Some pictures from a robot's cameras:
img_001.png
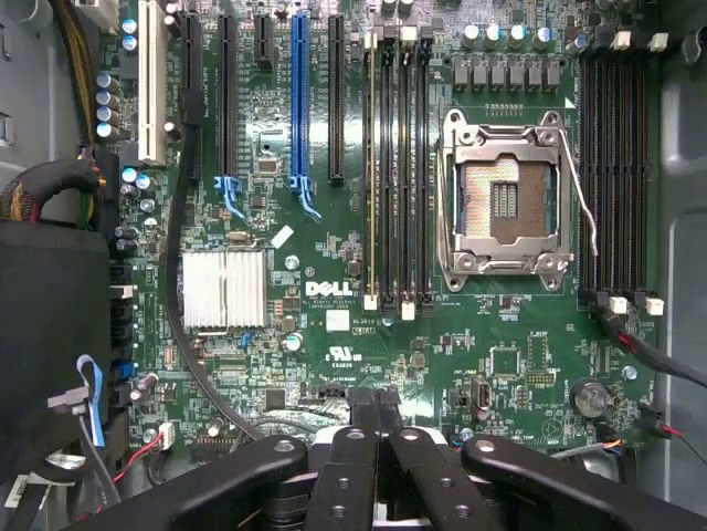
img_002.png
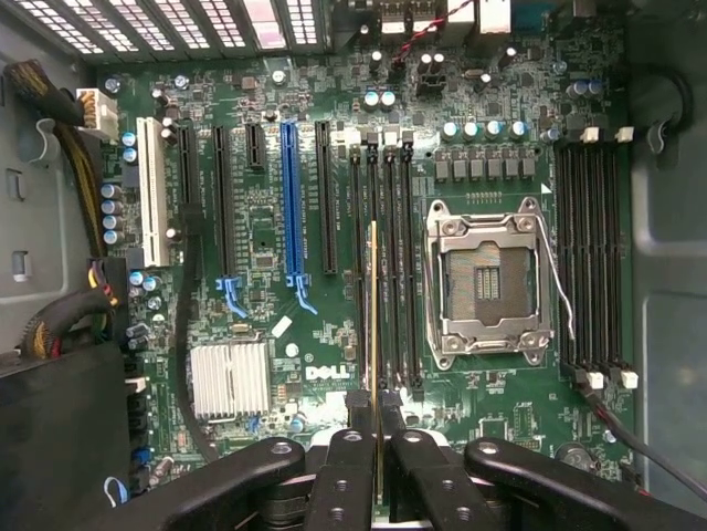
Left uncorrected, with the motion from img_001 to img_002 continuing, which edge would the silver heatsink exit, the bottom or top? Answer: bottom
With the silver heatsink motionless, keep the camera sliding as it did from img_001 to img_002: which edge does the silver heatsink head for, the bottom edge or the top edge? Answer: the bottom edge
